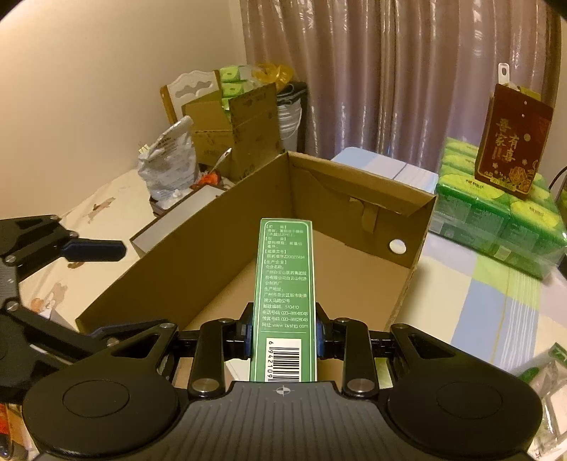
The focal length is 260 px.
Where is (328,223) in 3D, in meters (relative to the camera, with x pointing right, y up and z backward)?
(0.071, 0.035, -0.392)

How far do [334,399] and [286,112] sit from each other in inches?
55.62

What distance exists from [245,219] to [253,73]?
3.803 ft

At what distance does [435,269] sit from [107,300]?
16.41 inches

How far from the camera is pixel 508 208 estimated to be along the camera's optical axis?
29.0 centimetres

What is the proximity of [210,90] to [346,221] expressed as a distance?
121.6 cm

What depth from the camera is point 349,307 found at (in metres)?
0.32

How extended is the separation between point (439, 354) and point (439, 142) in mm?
1451

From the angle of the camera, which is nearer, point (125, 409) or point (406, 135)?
point (125, 409)

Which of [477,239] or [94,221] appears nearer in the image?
[477,239]

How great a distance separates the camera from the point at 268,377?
3.78 inches

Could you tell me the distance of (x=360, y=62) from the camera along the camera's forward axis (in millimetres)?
1073

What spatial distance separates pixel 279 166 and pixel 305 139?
129.3 centimetres

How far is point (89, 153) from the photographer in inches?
43.08

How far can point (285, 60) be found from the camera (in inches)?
52.10

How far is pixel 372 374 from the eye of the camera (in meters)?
0.06

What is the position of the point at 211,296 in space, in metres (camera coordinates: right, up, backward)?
(-0.090, -0.066, -0.336)

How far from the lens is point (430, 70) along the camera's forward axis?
914mm

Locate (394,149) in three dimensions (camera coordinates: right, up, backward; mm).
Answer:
(622, 529, -1294)

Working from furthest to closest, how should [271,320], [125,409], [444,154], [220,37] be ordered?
[220,37], [444,154], [271,320], [125,409]

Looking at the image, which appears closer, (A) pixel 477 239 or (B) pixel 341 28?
(A) pixel 477 239

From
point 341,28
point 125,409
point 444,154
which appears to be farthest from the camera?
point 341,28

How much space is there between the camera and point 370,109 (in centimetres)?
118.6
